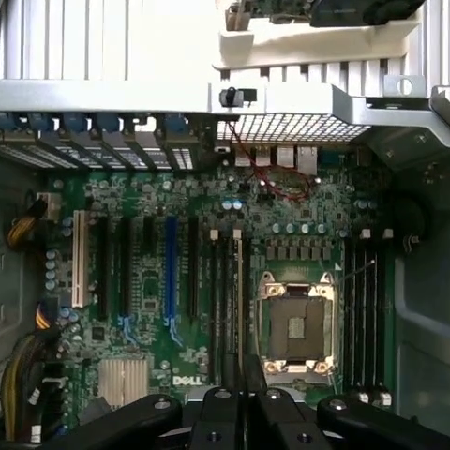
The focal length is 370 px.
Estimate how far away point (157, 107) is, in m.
0.192
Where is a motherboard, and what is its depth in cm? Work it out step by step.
Position in the image: (175, 272)
Endpoints: (42, 302), (387, 272)
Span in the image = √((387 − 42)² + (302 − 272)²) = 346 px
Real span ≈ 31.7 cm
Distance from the camera = focal length × real span ÷ span in the image = 370 × 31.7 ÷ 346 = 33.9 cm
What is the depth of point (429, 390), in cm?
29.3
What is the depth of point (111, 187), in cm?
34.5
